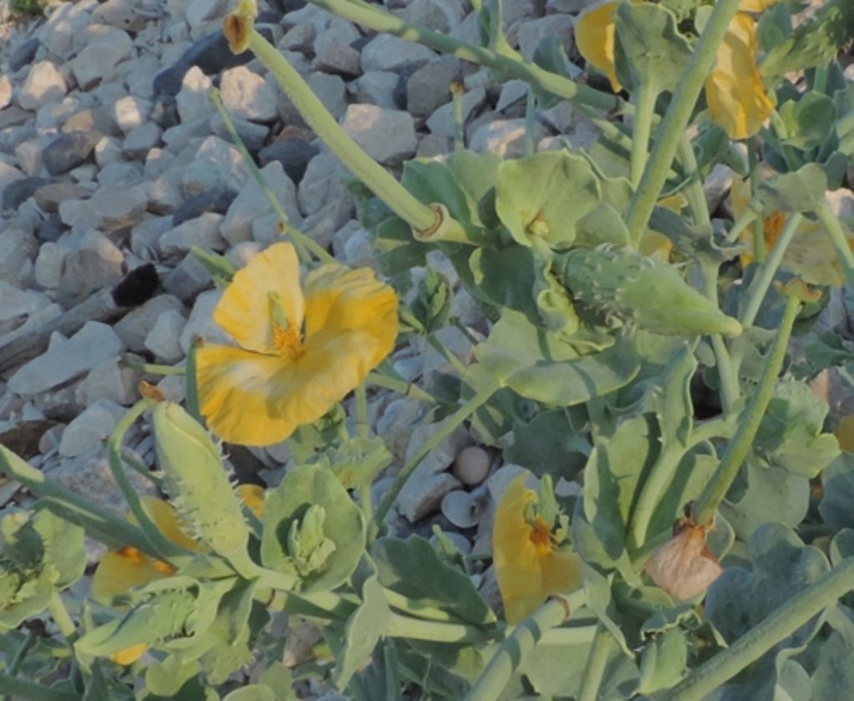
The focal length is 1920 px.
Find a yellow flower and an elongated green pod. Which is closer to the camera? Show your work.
Yellow flower: pixel (292, 345), depth ≈ 63.5 cm
Elongated green pod: pixel (641, 292), depth ≈ 51.8 cm
Depths: 51.8 < 63.5
Closer: elongated green pod
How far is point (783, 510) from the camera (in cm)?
66.5
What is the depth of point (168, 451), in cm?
50.8
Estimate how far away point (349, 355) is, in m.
0.594
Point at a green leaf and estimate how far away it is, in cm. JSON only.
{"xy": [554, 362], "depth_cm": 58.1}
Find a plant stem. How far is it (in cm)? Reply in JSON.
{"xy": [747, 421], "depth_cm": 55.7}
